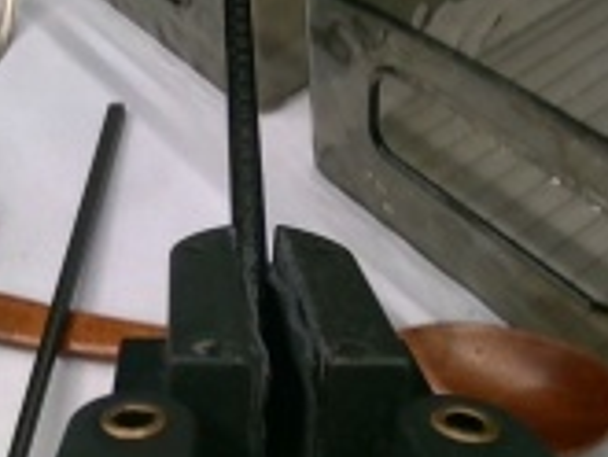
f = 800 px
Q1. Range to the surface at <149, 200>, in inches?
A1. About 10.8 inches

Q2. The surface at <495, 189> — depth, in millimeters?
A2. About 267 millimeters

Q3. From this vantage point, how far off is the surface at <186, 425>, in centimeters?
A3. About 6.6 centimeters

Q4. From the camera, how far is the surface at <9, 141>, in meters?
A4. About 0.300 meters

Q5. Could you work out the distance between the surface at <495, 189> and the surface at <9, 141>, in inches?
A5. About 7.0 inches

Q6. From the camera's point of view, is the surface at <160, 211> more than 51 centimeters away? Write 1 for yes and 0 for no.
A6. 0

